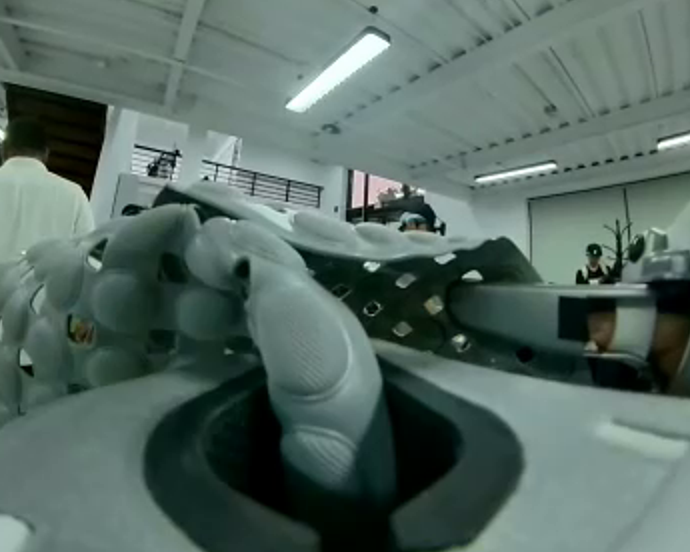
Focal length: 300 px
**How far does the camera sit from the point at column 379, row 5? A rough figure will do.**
136 cm

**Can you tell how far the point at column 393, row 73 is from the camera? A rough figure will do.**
209 cm

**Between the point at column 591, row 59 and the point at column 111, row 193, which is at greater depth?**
the point at column 111, row 193

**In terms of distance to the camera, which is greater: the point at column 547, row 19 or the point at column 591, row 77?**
the point at column 591, row 77

